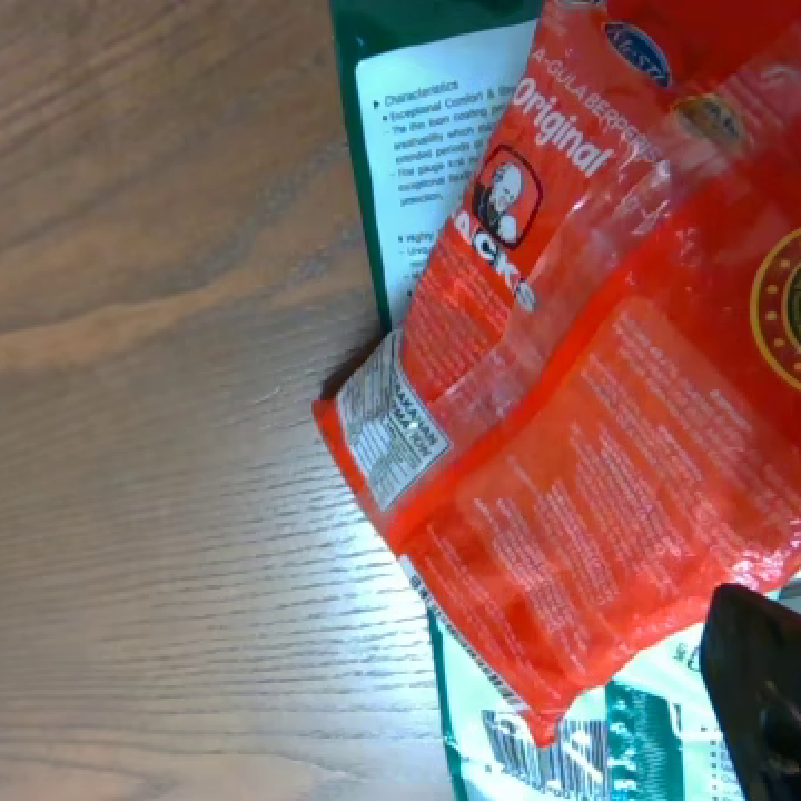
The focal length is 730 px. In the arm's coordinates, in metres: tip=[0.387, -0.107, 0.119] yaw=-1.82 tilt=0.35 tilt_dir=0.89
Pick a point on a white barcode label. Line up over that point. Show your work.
White barcode label: at (394, 434)
Spot straight below the gripper: (421, 470)
Offset right in the picture ≈ -0.008 m
Offset up in the picture ≈ 0.005 m
Picture right, in the arm's axes = (cos(yaw), sin(yaw)) = (cos(-1.82), sin(-1.82)) = (-0.247, -0.969)
Picture up, in the arm's axes = (-sin(yaw), cos(yaw)) = (0.969, -0.247)
Move = offset right · picture right + offset up · picture up = -0.008 · (-0.247, -0.969) + 0.005 · (0.969, -0.247) = (0.007, 0.007) m
New position = tip + move = (0.387, -0.107) + (0.007, 0.007) = (0.394, -0.100) m
Length of the move = √(0.007² + 0.007²) = 0.010 m
Lined up to begin with (within 0.02 m)? 0.010 < 0.02, so yes
